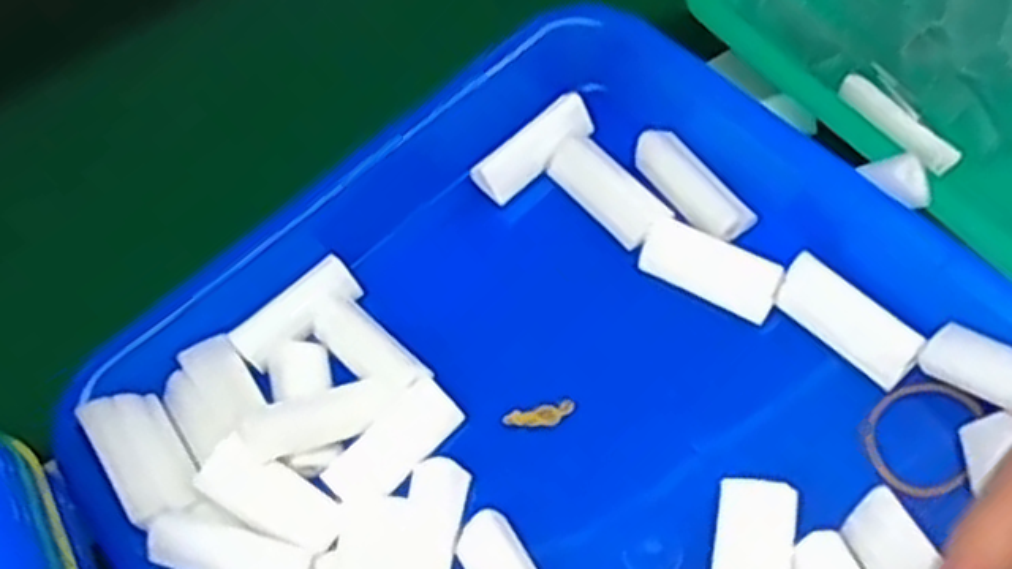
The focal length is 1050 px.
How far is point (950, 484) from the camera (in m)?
0.303
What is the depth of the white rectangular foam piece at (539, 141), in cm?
37.5
